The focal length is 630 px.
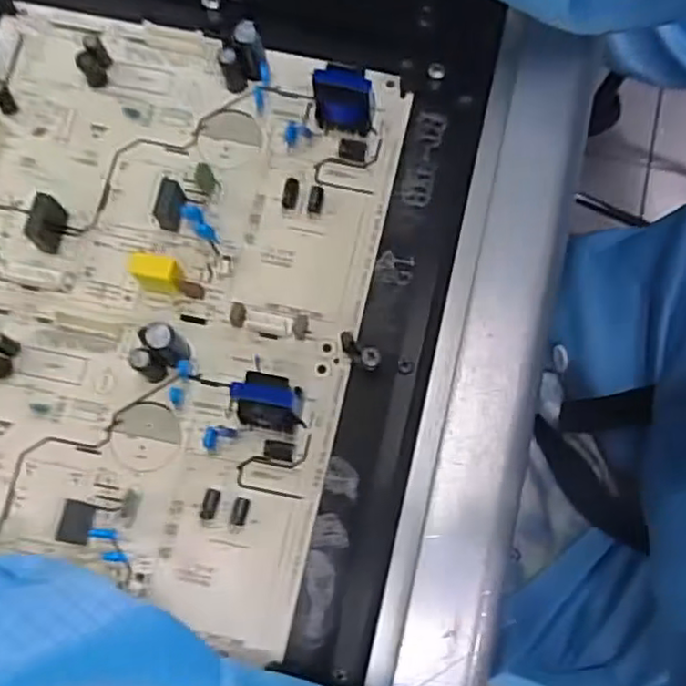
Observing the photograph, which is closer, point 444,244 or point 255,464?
point 255,464

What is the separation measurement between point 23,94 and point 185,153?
0.081m

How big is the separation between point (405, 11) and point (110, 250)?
17.8 centimetres

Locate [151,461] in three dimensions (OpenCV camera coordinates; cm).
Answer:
(-8.0, 5.5, 28.0)

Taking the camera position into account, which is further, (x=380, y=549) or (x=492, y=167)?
(x=492, y=167)

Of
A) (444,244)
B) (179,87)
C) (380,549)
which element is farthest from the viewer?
(179,87)

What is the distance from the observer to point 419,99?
33.2 centimetres

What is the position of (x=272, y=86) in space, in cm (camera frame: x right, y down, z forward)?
(-2.9, -11.4, 34.1)

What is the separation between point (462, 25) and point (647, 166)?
0.967m

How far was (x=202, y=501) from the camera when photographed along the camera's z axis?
26.8 centimetres

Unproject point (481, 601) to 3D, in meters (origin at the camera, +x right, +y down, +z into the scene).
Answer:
(0.056, 0.104, 0.233)

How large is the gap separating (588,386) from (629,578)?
14.1 cm

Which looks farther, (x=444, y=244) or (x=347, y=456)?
(x=444, y=244)

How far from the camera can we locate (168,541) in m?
0.265

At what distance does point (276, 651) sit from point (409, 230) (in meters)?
0.196

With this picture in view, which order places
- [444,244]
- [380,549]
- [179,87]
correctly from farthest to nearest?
[179,87], [444,244], [380,549]

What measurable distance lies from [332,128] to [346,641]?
23.3cm

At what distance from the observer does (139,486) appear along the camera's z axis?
0.276 m

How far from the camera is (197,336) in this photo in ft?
0.978

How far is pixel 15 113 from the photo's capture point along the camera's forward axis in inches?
13.67

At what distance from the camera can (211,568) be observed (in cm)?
26.0

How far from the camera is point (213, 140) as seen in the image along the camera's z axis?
33.4 centimetres

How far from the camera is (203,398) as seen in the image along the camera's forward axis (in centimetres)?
28.8
